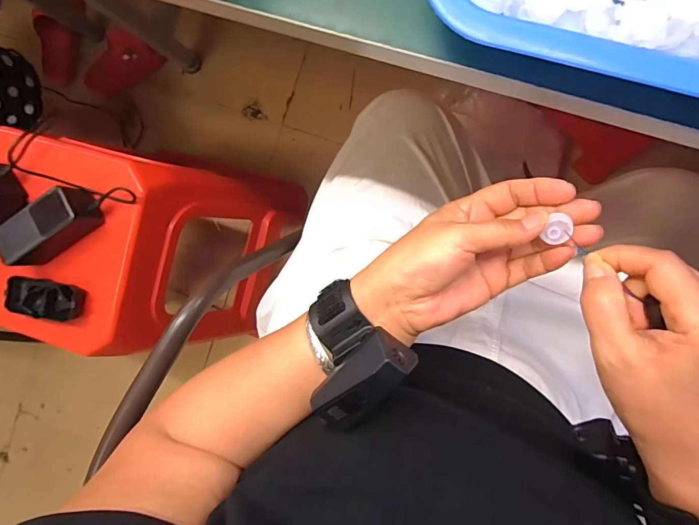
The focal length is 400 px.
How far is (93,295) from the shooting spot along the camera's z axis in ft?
2.03

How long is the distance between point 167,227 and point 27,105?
0.51 metres

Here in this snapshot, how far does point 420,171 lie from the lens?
46.5 centimetres

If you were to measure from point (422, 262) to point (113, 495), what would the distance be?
0.23m

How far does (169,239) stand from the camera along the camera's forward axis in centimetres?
65.8

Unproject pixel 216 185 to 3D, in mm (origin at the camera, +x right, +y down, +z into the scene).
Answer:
(-225, -133, 715)

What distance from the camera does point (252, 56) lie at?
105.0 cm

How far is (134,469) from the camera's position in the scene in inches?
10.59

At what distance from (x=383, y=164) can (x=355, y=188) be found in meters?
0.04

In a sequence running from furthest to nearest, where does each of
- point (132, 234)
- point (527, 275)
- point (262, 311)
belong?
1. point (132, 234)
2. point (262, 311)
3. point (527, 275)

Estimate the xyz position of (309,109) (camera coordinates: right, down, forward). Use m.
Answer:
(-0.098, -0.390, 1.038)

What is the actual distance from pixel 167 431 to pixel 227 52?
1050 mm

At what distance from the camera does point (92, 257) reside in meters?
0.62

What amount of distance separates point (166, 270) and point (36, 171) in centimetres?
22.6

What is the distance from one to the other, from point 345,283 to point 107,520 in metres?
0.18

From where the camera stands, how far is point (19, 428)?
1347 millimetres

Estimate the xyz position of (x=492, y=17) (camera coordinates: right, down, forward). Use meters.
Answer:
(0.068, -0.115, 0.184)

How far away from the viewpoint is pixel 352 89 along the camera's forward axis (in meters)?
0.99

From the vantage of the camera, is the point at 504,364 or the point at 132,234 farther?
the point at 132,234

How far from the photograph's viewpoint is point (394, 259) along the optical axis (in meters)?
0.26

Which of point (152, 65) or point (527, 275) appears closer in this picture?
point (527, 275)

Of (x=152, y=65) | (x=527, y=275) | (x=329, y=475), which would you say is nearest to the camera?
(x=329, y=475)

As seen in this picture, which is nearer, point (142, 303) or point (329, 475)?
point (329, 475)
